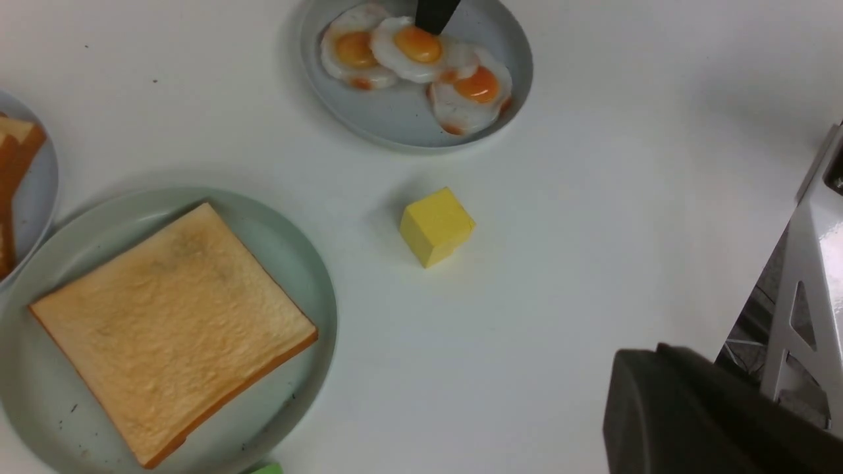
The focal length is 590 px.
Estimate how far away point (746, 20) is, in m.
0.583
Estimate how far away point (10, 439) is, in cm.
32.2
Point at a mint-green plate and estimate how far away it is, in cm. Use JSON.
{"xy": [62, 425], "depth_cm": 32.4}
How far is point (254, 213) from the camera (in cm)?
39.0
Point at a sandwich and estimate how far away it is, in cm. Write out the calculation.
Location: (176, 323)
Edge pixels: (124, 252), (231, 400)
Apparent size = sqrt((231 - 124)**2 + (400 - 252)**2) = 183 px
Actual size ~ 11.0 cm
Distance from the camera = focal length * actual size / apparent size = 590 * 11.0 / 183 = 35.5 cm
